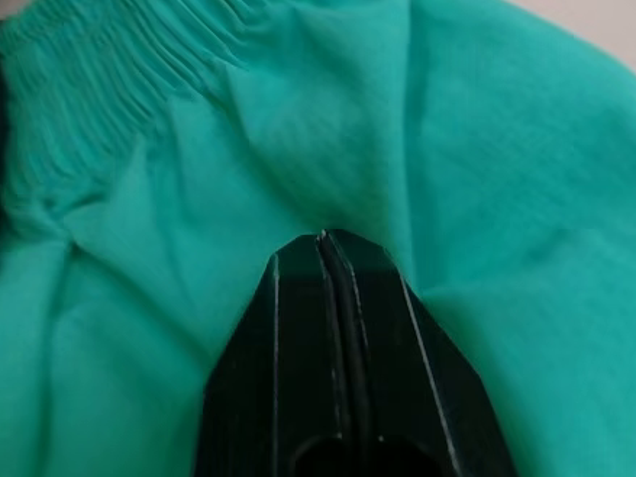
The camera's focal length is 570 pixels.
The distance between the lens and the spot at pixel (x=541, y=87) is 4.0 inches.
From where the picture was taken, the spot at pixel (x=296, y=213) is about 3.9 inches away.
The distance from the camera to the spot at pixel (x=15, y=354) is 3.5 inches.
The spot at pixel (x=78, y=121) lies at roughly 4.5 inches from the camera.
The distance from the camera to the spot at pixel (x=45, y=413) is 3.4 inches.
